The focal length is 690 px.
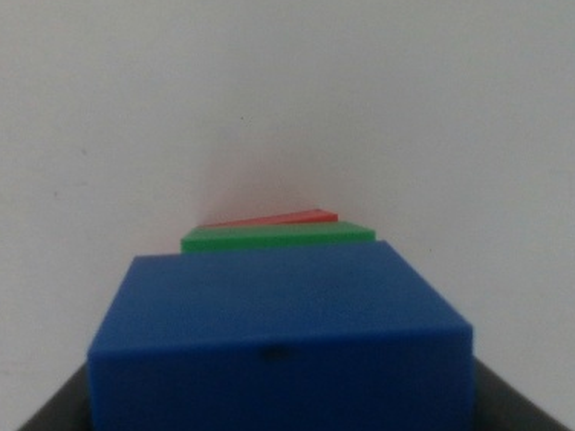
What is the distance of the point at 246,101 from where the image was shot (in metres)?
0.266

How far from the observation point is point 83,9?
10.13 inches

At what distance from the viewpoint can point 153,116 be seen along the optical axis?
0.261 meters

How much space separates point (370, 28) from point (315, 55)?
0.079 feet

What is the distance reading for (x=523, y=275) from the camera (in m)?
0.280

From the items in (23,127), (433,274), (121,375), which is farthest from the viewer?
(433,274)

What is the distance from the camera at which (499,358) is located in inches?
10.98

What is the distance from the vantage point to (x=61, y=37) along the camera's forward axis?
0.841 feet

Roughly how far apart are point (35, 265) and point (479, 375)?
19.5 centimetres

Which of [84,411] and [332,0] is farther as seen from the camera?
[332,0]

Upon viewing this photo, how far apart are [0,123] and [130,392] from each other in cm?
18.9

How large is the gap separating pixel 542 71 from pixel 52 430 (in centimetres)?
24.5

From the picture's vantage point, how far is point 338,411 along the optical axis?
100mm

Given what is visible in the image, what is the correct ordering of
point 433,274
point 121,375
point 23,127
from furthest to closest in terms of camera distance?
1. point 433,274
2. point 23,127
3. point 121,375

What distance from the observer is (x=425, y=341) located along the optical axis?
0.339 ft

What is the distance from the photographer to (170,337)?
0.100 meters

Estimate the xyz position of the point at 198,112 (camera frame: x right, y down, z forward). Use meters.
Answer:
(-0.034, -0.039, 0.264)

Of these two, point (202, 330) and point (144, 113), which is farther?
point (144, 113)

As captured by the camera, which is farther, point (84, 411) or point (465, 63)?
point (465, 63)

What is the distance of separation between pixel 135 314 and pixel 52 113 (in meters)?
0.167

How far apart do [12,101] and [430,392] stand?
207 mm

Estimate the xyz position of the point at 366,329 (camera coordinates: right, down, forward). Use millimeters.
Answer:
(12, 17, 104)

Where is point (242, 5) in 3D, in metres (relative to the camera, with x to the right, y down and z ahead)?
(-0.017, -0.080, 0.265)
